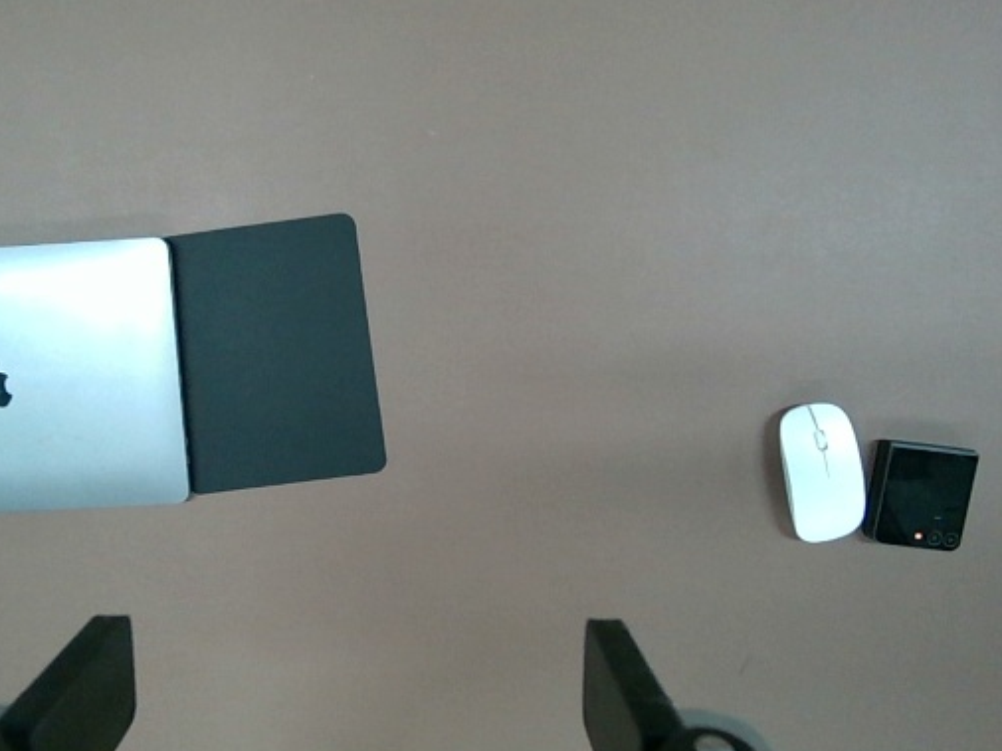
- Planning a pinch grasp on the phone: how wide is it? A rough figure will do. Answer in a sentence.
- Width-wise, the phone comes in at 81 mm.
- How far is the phone at (923, 492) to the mouse at (822, 472)? A rough figure will do. Answer in a sentence.
- The segment joining the phone and the mouse has a length of 96 mm.
